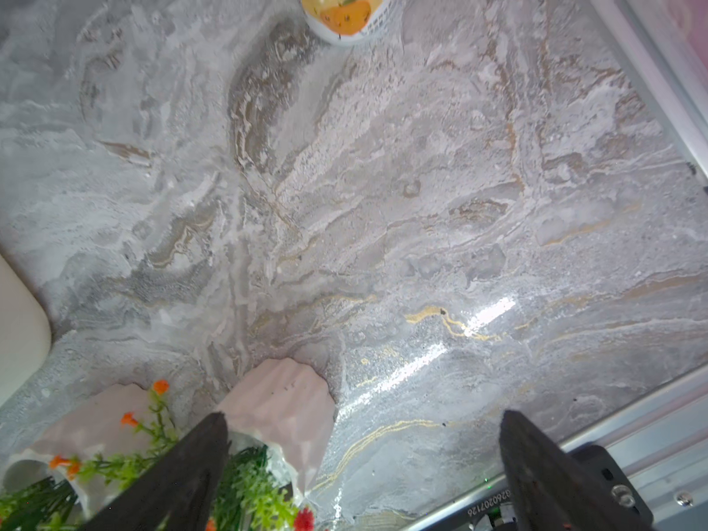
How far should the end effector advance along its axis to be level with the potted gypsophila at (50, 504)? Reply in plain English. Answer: To be level with the potted gypsophila at (50, 504), the gripper must still advance 2.4 inches.
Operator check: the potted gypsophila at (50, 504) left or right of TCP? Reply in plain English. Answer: Compared with the jaws, the potted gypsophila at (50, 504) is off to the left.
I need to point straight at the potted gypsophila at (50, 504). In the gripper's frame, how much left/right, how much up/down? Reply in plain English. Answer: To line the gripper up with the potted gypsophila at (50, 504) in its own frame, it should move 9.3 inches left and 6.6 inches down.
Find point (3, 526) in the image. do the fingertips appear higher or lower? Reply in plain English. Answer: The fingertips are higher in the image.
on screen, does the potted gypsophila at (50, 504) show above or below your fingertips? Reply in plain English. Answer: The potted gypsophila at (50, 504) appears below the fingertips in the picture.
